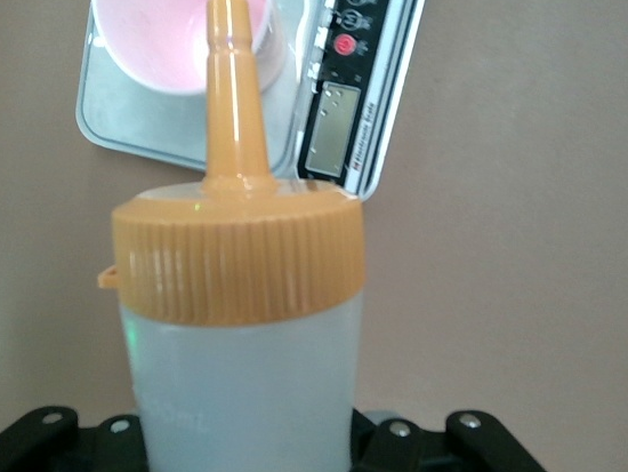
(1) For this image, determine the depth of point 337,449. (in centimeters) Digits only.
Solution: 10.1
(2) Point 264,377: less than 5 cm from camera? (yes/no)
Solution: no
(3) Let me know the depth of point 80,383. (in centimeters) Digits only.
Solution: 35.3
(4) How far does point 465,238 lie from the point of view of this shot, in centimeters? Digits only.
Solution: 28.9
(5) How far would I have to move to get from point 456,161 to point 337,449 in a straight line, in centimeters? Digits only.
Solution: 22.2
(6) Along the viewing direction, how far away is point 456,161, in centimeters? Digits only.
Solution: 28.3
